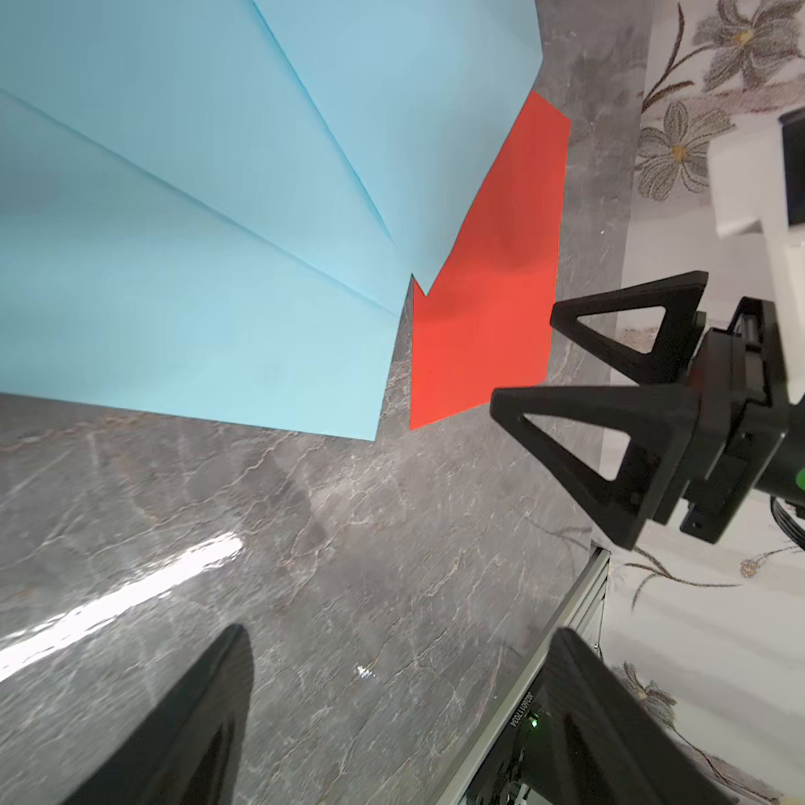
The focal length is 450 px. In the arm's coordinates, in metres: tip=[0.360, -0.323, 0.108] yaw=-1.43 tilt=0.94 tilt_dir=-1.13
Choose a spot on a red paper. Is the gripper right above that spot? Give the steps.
Red paper: at (482, 333)
Where the gripper would land: (170, 518)
Gap right in the image ≈ 0.207 m
Gap up in the image ≈ 0.042 m
Image right, in the arm's axes = (cos(yaw), sin(yaw)) = (cos(-1.43), sin(-1.43)) = (0.140, -0.990)
Image up, in the arm's axes = (-sin(yaw), cos(yaw)) = (0.990, 0.140)
Move = gap right × image right + gap up × image up = 0.207 × (0.140, -0.990) + 0.042 × (0.990, 0.140) = (0.071, -0.199) m
Target = tip + move = (0.360, -0.323) + (0.071, -0.199) = (0.431, -0.522) m
Length of the move = √(0.071² + (-0.199)²) = 0.211 m
Lined up (within 0.02 m)? 0.211 ≥ 0.02, so no
